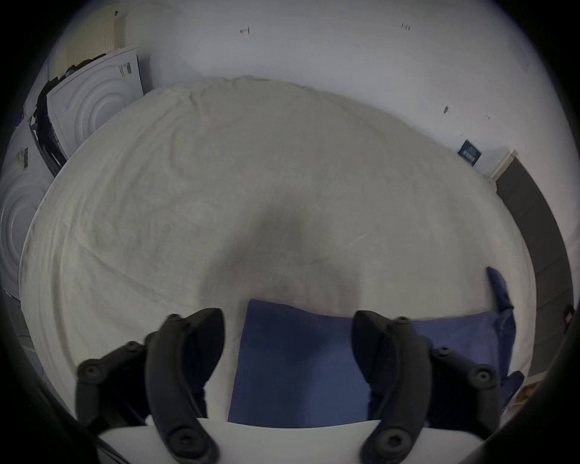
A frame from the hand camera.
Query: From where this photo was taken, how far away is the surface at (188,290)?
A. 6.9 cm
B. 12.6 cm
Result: B
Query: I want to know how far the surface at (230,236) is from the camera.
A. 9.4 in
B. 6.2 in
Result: B
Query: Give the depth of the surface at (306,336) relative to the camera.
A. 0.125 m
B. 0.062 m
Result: A
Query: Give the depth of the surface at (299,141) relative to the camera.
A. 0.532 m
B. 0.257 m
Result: B
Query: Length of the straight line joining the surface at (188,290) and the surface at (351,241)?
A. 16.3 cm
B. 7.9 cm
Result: A
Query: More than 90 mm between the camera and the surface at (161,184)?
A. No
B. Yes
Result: B
